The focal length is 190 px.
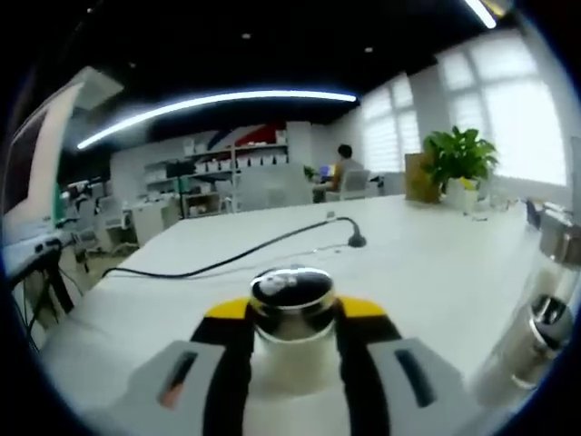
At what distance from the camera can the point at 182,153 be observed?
4212 mm

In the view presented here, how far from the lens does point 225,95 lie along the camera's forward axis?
2.781 metres

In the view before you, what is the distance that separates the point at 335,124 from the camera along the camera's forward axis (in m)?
4.965

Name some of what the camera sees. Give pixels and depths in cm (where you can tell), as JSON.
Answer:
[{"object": "white table", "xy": [436, 263], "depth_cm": 23.8}, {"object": "black cable", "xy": [245, 252]}, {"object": "seasoning bottle", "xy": [292, 295], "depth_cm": 9.3}]

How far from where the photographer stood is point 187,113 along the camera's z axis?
386.5 cm

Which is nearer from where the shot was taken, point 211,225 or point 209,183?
point 211,225

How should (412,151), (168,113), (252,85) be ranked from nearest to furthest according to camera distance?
(412,151) < (252,85) < (168,113)

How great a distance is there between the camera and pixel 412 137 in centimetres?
244.9

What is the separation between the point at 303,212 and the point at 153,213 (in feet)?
9.573

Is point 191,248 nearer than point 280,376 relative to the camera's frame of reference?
No

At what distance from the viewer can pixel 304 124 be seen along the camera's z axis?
190.88 inches

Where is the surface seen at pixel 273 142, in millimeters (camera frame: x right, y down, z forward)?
(-588, -1951, 4770)

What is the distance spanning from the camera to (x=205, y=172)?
174.79 inches

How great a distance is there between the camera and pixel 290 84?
319.8 cm

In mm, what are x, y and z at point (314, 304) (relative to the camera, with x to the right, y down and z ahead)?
(9, 45, 87)

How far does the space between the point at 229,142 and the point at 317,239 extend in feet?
16.239

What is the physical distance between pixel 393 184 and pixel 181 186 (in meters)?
3.853

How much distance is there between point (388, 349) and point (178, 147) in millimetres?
5527
